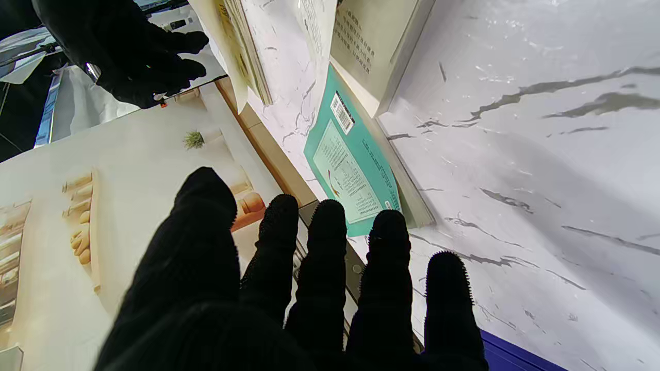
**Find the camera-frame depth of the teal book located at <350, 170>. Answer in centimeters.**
28.0 centimetres

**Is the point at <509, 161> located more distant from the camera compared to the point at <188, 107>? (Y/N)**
N

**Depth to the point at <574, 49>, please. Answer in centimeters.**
8.7 centimetres

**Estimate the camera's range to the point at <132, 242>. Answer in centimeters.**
71.6 centimetres

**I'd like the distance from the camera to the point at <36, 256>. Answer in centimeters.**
72.3 centimetres

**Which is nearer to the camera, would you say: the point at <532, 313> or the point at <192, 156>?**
the point at <532, 313>

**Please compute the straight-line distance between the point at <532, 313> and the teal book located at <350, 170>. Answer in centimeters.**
17.7 centimetres

